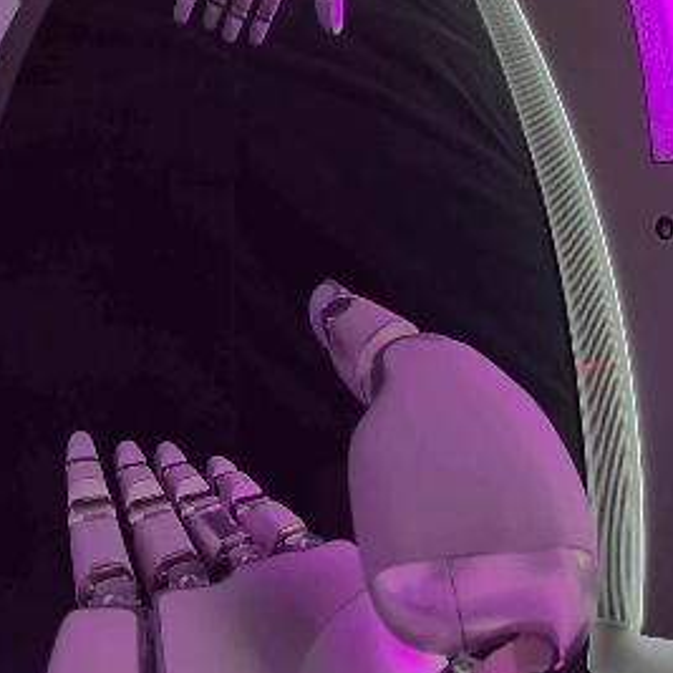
Input: What distance is the spot at pixel (x=565, y=71) from the camera at? Spell it out.
Output: one hundred fourteen centimetres
Input: Of the two, the spot at pixel (x=273, y=61) and the spot at pixel (x=560, y=97), which one is farther back?
Output: the spot at pixel (x=560, y=97)
Input: Work out how far the spot at pixel (x=412, y=23) is from the camera's viewpoint. Spell it out.
Output: one hundred nine centimetres
